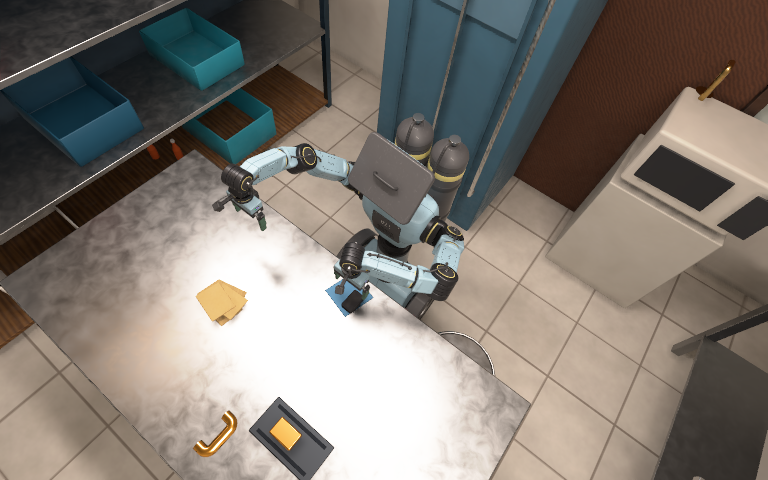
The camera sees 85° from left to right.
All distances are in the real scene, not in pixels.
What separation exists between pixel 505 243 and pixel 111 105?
7.860 feet

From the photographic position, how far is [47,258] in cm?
152.9

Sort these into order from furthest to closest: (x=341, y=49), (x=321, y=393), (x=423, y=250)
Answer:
1. (x=341, y=49)
2. (x=423, y=250)
3. (x=321, y=393)

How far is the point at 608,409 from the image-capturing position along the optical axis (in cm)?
225.6

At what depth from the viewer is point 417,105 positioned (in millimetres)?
2271

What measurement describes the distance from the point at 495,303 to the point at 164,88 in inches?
88.49

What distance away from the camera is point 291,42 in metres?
2.597

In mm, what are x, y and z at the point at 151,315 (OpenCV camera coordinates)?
(-808, 262, 1454)

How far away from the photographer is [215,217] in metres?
1.676

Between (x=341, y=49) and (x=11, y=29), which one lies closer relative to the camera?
(x=11, y=29)

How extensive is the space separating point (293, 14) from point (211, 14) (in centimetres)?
51.9

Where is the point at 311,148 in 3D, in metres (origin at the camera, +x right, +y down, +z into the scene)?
(-0.257, -0.324, 1.481)

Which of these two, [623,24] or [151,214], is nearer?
[151,214]

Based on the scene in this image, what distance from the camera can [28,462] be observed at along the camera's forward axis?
6.288ft

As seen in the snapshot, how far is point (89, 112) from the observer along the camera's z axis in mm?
2137

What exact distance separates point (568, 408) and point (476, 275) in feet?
2.872

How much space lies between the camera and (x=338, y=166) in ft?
5.311

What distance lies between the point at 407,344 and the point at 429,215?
487 millimetres

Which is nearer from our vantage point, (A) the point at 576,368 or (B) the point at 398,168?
(B) the point at 398,168

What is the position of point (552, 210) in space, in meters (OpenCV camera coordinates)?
(1.174, -0.206, 2.918)

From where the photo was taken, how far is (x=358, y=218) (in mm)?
2749

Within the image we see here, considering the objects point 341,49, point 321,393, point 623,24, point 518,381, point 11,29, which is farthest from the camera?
point 341,49

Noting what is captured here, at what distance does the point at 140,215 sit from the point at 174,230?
0.158 m
